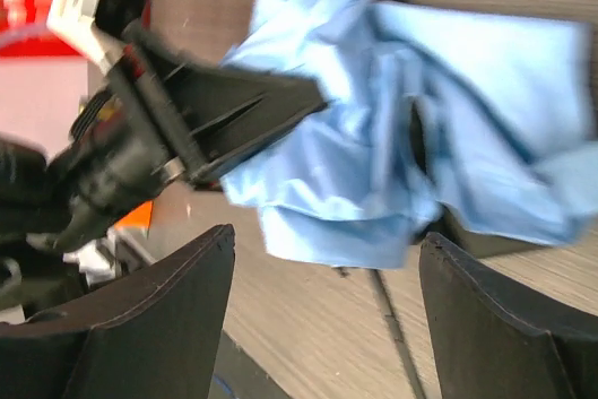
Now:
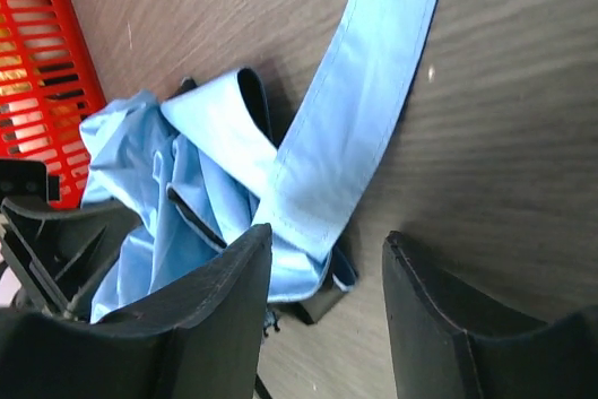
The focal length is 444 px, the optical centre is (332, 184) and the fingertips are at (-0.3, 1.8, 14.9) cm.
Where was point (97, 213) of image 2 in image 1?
[254, 81]
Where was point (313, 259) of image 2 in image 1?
[572, 216]
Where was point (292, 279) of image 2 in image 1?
[536, 226]
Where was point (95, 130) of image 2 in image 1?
out of view
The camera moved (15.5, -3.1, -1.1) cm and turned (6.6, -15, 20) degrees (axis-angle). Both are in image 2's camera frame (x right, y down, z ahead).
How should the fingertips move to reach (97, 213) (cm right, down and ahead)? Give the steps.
In image 1: (254, 81)
Lens distortion: small
Corrected for the turn = (254, 81) rotated by (-6.6, 15, -20) degrees = (349, 146)
Parallax in x = 349 - 97 = 252 px
Pixels from centre = 349 - 332 = 17 px
Depth = (focal length × move right - pixels from centre × move ahead) / parallax = (444 × 15.5 - 17 × (-1.1)) / 252 = (6882 - (-18.7)) / 252 = 6900.7 / 252 = 27.4 cm
Right of the camera = (x - centre x) × depth / focal length = (97 - 332) × 27.4 / 444 = -14.5 cm
Down from the camera = (y - centre y) × depth / focal length = (213 - 184) × 27.4 / 444 = 1.8 cm
From the fingertips = (right, down, depth) - fingertips = (-14.5, 1.8, 27.4) - (-0.3, 1.8, 14.9) = (-14.2, 0.0, 12.5) cm
If I closed now, would that point be between the fingertips? no
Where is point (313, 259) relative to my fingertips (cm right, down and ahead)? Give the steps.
In image 1: (572, 216)
Lens distortion: small
Corrected for the turn = (572, 216) rotated by (-6.6, 15, -20) degrees = (756, 153)
Parallax in x = 756 - 313 = 443 px
Pixels from centre = 756 - 332 = 424 px
Depth = (focal length × move right - pixels from centre × move ahead) / parallax = (444 × 15.5 - 424 × (-1.1)) / 443 = (6882 - (-466.4)) / 443 = 7348.4 / 443 = 16.6 cm
Right of the camera = (x - centre x) × depth / focal length = (313 - 332) × 16.6 / 444 = -0.7 cm
Down from the camera = (y - centre y) × depth / focal length = (259 - 184) × 16.6 / 444 = 2.8 cm
From the fingertips = (right, down, depth) - fingertips = (-0.7, 2.8, 16.6) - (-0.3, 1.8, 14.9) = (-0.4, 1.0, 1.7) cm
If I closed now, would that point be between the fingertips? no
